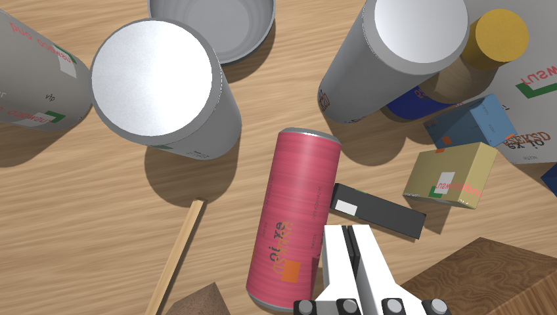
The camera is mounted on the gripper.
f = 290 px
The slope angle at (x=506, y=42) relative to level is 0°.
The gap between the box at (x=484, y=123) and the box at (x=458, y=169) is 0.3 inches.
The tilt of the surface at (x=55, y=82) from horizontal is 90°.
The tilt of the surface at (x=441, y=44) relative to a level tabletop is 0°.
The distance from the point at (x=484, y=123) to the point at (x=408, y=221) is 3.8 inches.
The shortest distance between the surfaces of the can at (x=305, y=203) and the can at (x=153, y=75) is 1.3 inches.
